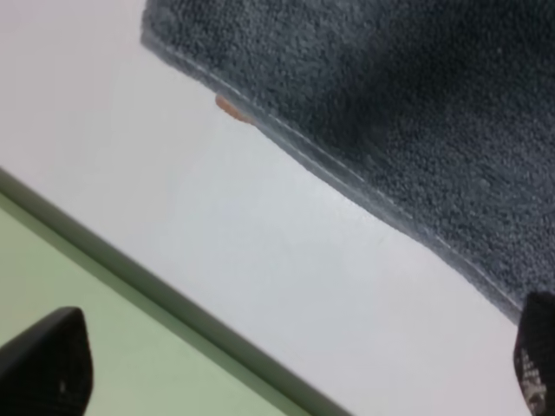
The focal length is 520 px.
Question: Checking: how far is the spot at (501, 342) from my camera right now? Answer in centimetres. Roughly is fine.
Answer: Somewhere near 19 cm.

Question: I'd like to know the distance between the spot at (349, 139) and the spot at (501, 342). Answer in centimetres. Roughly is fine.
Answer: It comes to 9 cm.

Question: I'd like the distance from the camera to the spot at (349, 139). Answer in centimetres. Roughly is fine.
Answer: The depth is 17 cm.

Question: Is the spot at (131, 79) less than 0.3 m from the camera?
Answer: yep

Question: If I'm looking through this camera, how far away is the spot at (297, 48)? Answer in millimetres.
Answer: 167 mm or so.

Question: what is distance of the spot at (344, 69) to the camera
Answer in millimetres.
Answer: Estimated at 164 mm.

